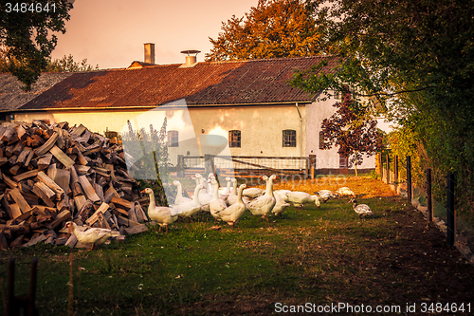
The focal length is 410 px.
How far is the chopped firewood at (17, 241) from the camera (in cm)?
829.3
